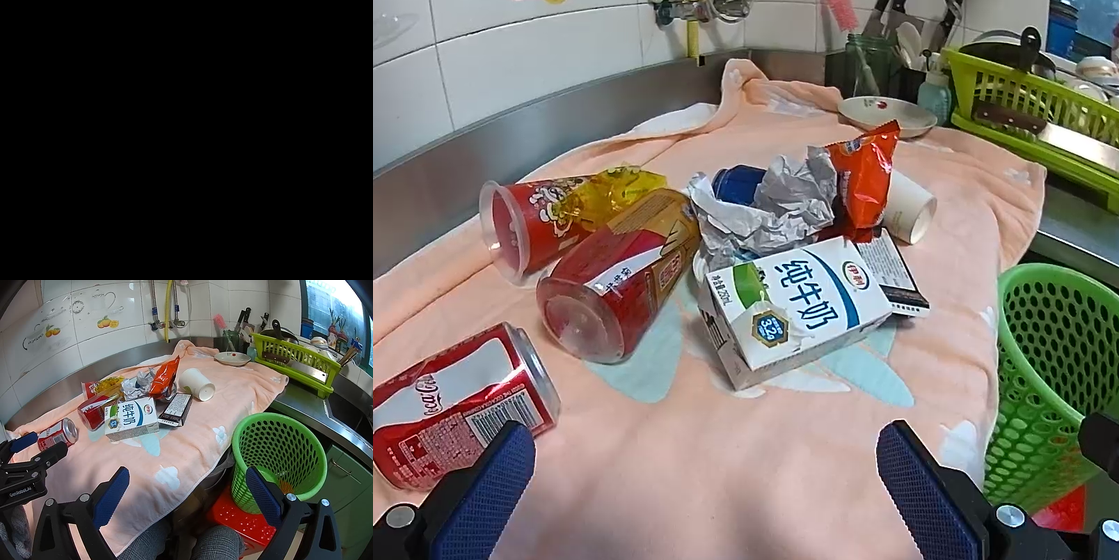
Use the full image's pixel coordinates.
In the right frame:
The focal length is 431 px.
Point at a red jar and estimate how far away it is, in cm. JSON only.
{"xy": [609, 292], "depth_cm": 24.0}
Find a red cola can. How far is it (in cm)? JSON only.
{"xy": [457, 403], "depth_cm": 18.2}
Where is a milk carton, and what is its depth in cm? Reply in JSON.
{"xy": [794, 309], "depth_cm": 24.6}
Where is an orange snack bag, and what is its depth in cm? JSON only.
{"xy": [863, 175], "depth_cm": 27.3}
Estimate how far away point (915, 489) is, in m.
0.085
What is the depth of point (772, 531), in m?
0.184
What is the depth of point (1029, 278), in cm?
40.7
